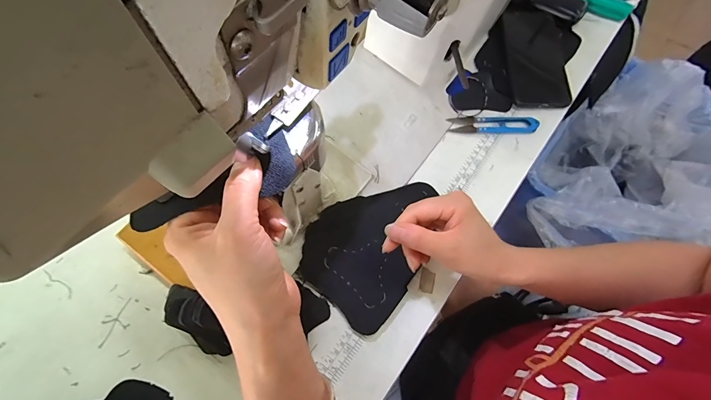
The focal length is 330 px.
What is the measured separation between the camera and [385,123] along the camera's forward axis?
44.8cm

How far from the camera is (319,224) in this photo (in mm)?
387

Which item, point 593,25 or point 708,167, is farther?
point 708,167

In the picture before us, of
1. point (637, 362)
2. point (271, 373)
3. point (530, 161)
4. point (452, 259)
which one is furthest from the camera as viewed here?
point (530, 161)

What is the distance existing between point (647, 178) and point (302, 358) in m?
0.824

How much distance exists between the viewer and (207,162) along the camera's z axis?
10.0 cm

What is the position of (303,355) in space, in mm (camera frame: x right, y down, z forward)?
(-35, 105, 223)

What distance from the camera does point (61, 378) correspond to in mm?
355

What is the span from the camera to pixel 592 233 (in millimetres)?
561

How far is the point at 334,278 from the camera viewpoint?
371 millimetres

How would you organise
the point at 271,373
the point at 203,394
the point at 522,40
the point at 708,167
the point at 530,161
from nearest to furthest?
the point at 271,373
the point at 203,394
the point at 530,161
the point at 522,40
the point at 708,167

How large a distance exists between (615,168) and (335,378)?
2.422 feet

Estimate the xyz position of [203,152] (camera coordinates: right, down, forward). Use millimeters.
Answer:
(-45, -14, 98)

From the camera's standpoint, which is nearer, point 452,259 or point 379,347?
point 452,259

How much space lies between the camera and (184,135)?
9.3 cm

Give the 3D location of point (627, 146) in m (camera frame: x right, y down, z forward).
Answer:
(0.589, -0.115, 0.713)

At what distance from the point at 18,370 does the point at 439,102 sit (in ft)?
1.953

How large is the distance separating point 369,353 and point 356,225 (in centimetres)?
14.0

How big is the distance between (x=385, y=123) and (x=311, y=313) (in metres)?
0.261

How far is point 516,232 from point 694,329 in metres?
0.508

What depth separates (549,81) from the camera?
46.7cm

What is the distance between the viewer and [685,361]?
19.9 centimetres
